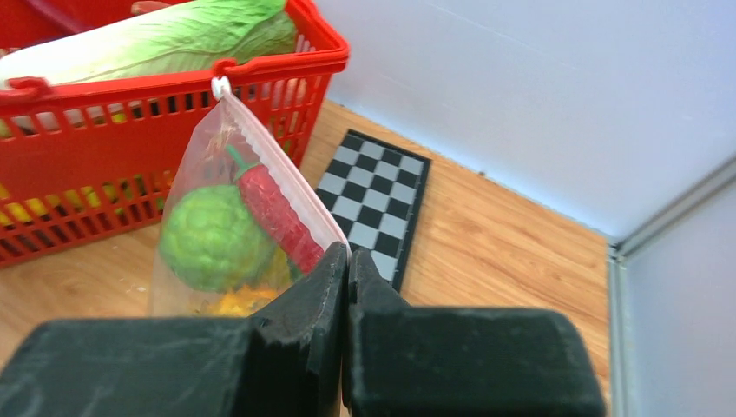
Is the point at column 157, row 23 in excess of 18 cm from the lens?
Yes.

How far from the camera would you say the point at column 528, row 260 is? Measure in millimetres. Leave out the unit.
610

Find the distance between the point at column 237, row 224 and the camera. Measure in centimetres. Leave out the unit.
21.2

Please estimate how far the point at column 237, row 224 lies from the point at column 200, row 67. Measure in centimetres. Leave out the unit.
25.8

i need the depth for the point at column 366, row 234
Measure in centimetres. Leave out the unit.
51.5

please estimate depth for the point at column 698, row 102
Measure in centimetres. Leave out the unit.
53.0

